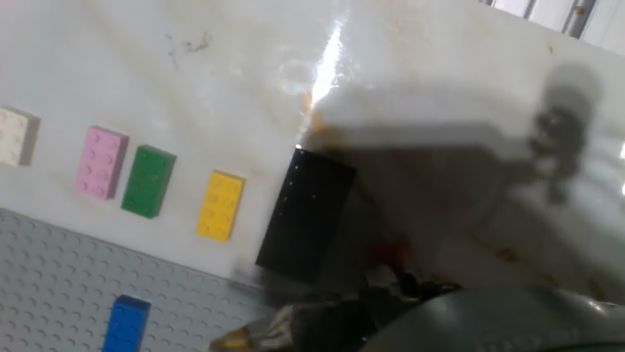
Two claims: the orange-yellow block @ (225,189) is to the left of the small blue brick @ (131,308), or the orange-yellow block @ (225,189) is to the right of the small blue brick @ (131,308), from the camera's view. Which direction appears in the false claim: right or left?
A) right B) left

B

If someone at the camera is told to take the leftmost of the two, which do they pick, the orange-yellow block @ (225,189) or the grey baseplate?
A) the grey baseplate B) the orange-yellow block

A

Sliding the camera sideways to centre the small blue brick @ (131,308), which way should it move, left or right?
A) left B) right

A

